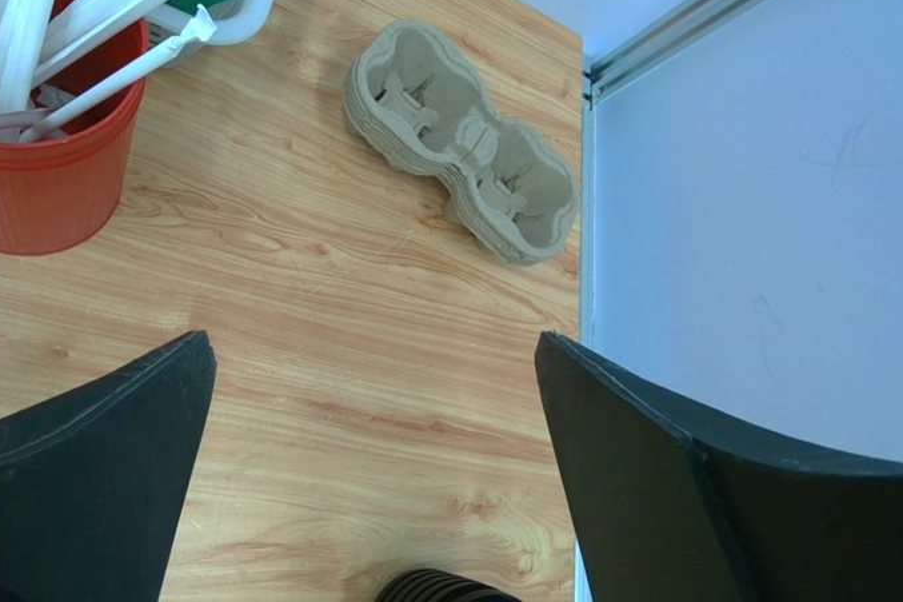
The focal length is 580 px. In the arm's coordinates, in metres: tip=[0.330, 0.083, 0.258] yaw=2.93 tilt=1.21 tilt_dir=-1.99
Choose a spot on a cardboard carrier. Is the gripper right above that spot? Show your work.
Cardboard carrier: pixel (464, 135)
Spot straight below the gripper: (195, 402)
Offset right in the picture ≈ 0.168 m
Offset up in the picture ≈ 0.197 m
Picture right, in the arm's axes = (cos(yaw), sin(yaw)) = (cos(2.93), sin(2.93)) = (-0.978, 0.210)
Picture up, in the arm's axes = (-sin(yaw), cos(yaw)) = (-0.210, -0.978)
Move = offset right × picture right + offset up × picture up = 0.168 × (-0.978, 0.210) + 0.197 × (-0.210, -0.978) = (-0.206, -0.157) m
New position = tip + move = (0.330, 0.083) + (-0.206, -0.157) = (0.124, -0.074) m
Distance to move = √((-0.206)² + (-0.157)²) = 0.259 m
Lined up (within 0.02 m)? 0.259 ≥ 0.02, so no
